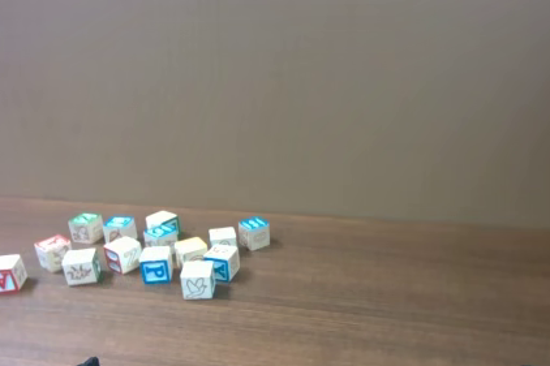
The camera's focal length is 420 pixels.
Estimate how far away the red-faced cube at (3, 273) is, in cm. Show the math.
True size ≈ 4.0 cm
Endpoints: (1, 255), (6, 291)
Size in the image = √((6 - 1)² + (291 - 255)²) = 36 px
Distance from the camera = focal length × true size / size in the image = 420 × 4.0 / 36 = 46.7 cm
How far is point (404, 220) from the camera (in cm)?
62.0
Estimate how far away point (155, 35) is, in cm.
55.8
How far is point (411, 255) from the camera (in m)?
0.527
